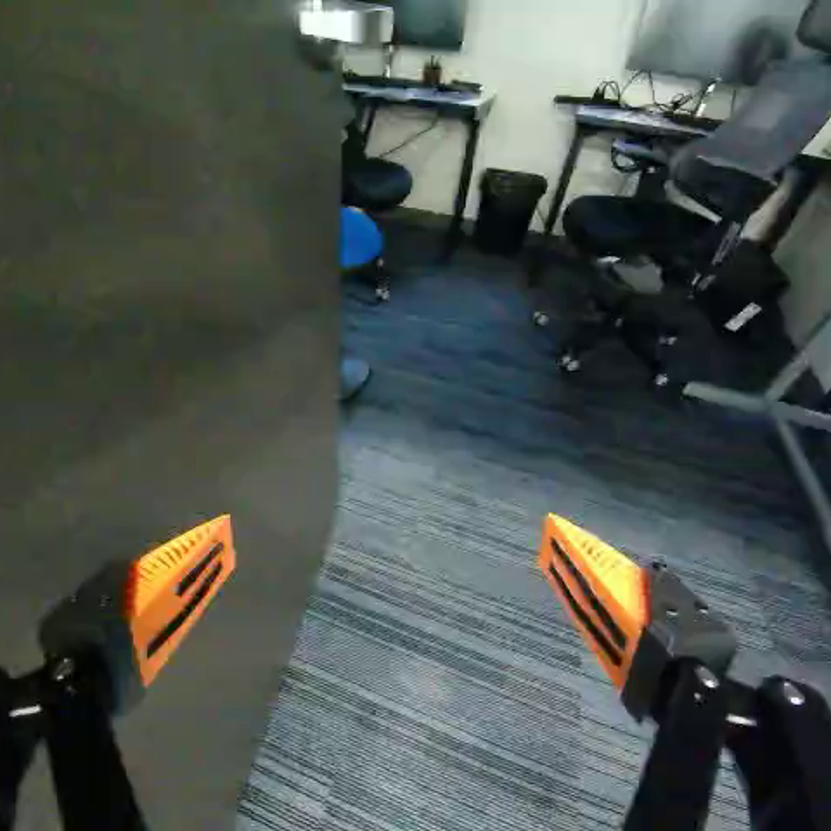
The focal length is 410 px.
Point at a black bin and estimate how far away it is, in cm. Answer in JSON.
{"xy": [508, 208], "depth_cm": 238.7}
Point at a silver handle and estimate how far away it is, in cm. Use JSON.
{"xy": [347, 23], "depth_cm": 34.8}
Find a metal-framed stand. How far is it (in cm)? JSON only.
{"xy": [795, 418], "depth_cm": 146.6}
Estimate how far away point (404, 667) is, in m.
0.90
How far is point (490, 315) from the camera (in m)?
2.00
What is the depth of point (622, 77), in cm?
201.4
